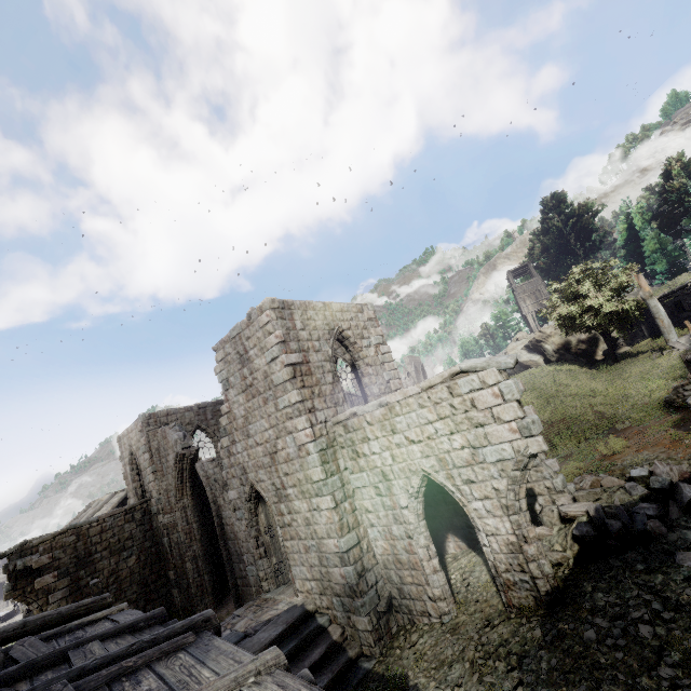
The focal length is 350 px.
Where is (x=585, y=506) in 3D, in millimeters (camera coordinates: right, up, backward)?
(6263, -4208, -9008)

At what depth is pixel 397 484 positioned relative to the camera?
10.0 meters

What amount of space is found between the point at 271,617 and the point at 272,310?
9.94 metres

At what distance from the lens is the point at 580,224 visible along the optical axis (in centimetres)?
4222

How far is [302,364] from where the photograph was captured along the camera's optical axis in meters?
11.8

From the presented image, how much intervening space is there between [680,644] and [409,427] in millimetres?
5978

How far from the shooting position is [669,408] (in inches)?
500

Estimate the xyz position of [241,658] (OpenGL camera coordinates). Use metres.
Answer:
(-1.24, -3.71, -4.10)

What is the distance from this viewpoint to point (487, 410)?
8203mm

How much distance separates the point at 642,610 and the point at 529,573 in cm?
199

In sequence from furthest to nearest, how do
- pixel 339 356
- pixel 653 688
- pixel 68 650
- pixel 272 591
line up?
pixel 339 356
pixel 272 591
pixel 68 650
pixel 653 688

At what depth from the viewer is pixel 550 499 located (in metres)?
10.3

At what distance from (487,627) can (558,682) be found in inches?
87.9

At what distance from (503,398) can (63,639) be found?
1025 centimetres

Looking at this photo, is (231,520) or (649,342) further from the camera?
(649,342)

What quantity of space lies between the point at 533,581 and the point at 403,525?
3.40 m

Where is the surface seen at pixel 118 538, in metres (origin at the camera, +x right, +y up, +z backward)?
(-11.79, -10.00, -17.92)

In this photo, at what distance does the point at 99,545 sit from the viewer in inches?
683

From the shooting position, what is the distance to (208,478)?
50.8 ft

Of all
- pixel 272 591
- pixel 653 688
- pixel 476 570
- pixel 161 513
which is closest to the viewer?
pixel 653 688

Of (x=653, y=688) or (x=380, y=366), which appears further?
(x=380, y=366)

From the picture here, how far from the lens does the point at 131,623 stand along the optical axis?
6156mm

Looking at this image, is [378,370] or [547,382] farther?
[547,382]
